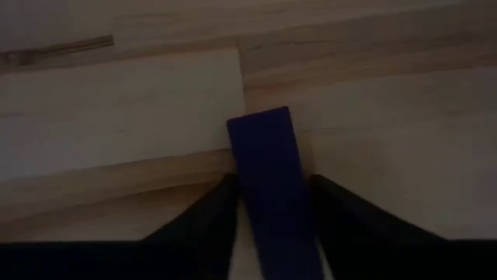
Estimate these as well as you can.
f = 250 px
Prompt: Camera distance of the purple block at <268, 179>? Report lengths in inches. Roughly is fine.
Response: 3 in or so.

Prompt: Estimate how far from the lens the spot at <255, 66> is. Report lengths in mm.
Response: Looks like 92 mm.

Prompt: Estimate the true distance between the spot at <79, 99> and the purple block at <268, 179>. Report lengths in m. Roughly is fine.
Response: Straight line: 0.08 m.

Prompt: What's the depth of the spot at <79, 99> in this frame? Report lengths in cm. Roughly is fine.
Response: It's about 9 cm away.

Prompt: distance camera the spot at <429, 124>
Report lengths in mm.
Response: Maybe 96 mm.

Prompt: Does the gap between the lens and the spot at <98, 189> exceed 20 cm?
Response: No.

